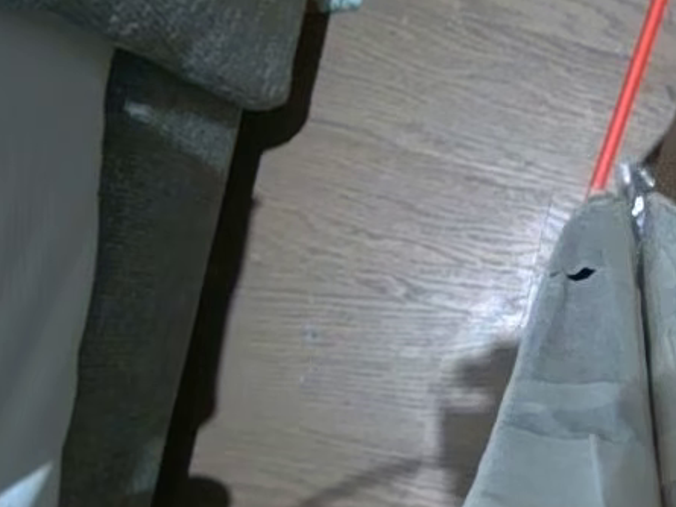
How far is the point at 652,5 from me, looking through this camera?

0.89 m or so.

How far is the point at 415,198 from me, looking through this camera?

0.92 m or so.

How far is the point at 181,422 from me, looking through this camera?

0.96 m or so.

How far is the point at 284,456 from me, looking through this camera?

0.93 m or so.

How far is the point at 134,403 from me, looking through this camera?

0.73 m or so.

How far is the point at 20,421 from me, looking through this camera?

0.55 m or so.

